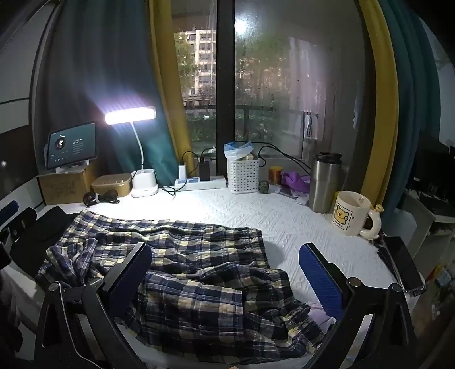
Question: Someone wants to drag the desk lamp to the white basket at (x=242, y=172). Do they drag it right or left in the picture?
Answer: Right.

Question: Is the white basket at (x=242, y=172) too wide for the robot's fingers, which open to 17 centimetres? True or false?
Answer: False.

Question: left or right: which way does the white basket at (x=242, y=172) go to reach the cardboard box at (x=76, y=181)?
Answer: Left.

